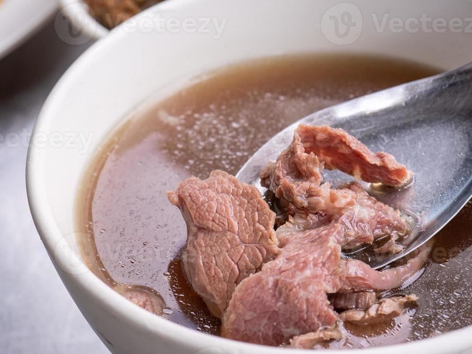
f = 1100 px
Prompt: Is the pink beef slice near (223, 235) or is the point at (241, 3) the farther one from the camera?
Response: point at (241, 3)

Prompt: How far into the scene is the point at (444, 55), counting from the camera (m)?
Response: 0.31

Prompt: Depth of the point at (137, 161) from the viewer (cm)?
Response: 30

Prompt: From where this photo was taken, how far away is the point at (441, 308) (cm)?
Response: 25

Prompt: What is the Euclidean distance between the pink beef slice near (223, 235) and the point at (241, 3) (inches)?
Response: 3

